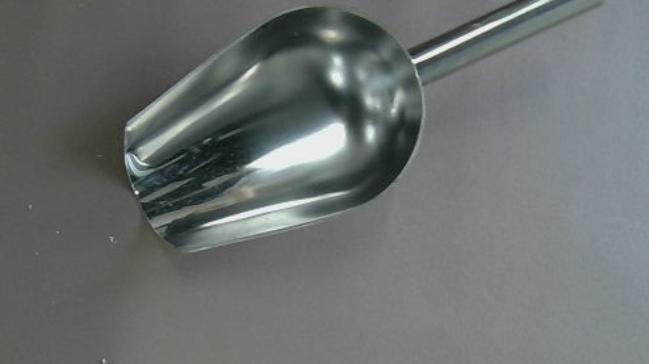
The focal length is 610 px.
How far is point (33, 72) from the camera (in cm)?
31.3
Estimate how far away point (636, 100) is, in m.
0.336
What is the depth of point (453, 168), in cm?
32.9
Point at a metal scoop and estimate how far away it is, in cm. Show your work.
Pixel: (293, 126)
Opposite edges: (331, 7), (407, 160)
Size in pixels = √((407 - 331)² + (160 - 7)²) = 171 px
Actual size ≈ 8.0 cm
Distance from the camera = focal length × actual size / size in pixels = 610 × 8.0 / 171 = 28.5 cm
